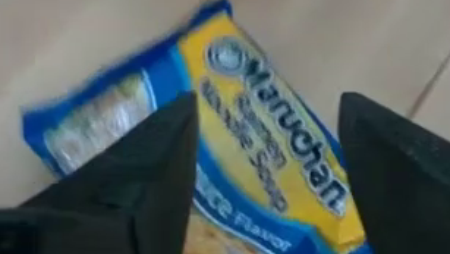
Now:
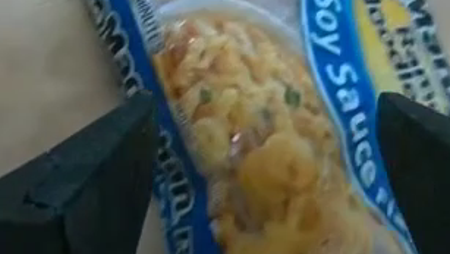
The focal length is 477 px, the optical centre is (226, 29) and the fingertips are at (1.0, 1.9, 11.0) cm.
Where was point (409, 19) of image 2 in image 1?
[245, 86]
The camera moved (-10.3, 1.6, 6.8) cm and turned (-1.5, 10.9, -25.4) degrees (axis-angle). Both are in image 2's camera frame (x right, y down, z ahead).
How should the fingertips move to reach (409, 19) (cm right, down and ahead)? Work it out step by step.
Same point in image 1: (245, 86)
Lens distortion: small
Without the rotation = (245, 86) rotated by (1.5, -10.9, 25.4) degrees = (133, 57)
Shift in x = 133 − 409 = -276 px
Pixels from centre = 133 − 226 = -93 px
Depth = (focal length × move right − pixels from centre × move ahead) ÷ shift = (477 × (-10.3) − (-93) × 6.8) ÷ (-276) = (-4913.1 − (-632.4)) ÷ (-276) = -4280.7 ÷ (-276) = 15.5 cm
Right of the camera = (x − centre x) × depth ÷ focal length = (409 − 226) × 15.5 ÷ 477 = 5.9 cm
Down from the camera = (y − centre y) × depth ÷ focal length = (19 − 29) × 15.5 ÷ 477 = -0.3 cm
Offset = (right, down, depth) − fingertips = (5.9, -0.3, 15.5) − (1.0, 1.9, 11.0) = (4.9, -2.2, 4.5) cm
Would the fingertips close on that exact spot? no
